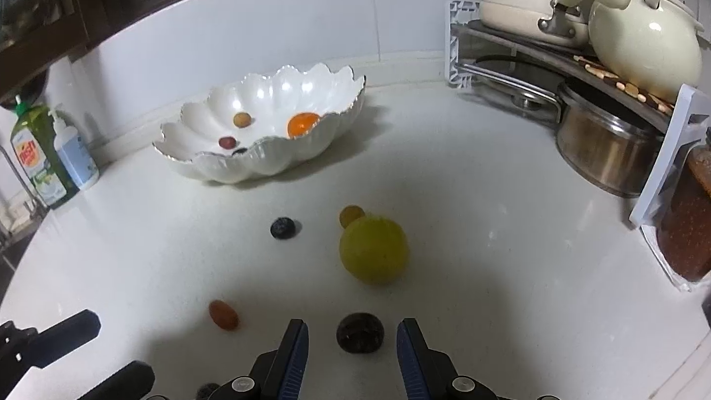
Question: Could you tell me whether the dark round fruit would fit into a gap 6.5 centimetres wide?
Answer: yep

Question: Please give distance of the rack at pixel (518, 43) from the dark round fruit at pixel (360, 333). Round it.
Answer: about 38 centimetres

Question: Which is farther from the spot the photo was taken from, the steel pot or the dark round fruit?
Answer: the steel pot

